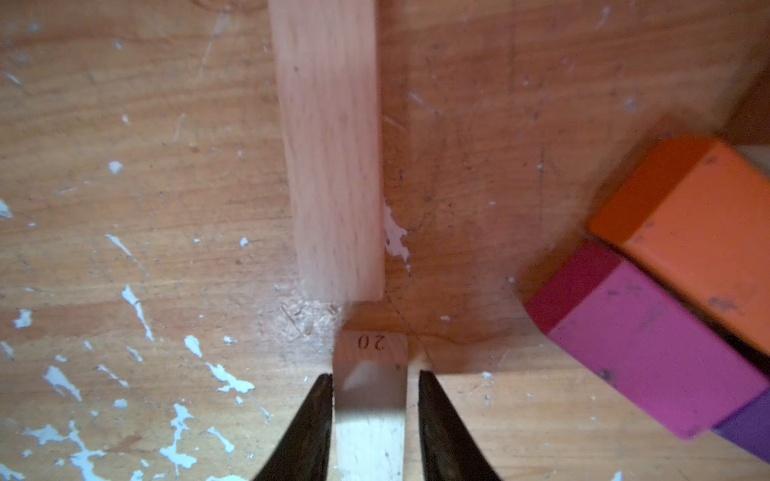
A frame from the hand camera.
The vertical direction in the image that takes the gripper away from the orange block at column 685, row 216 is down.
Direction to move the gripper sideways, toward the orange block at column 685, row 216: right.
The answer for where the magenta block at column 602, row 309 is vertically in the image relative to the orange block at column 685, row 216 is down.
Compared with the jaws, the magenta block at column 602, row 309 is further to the right in the image.
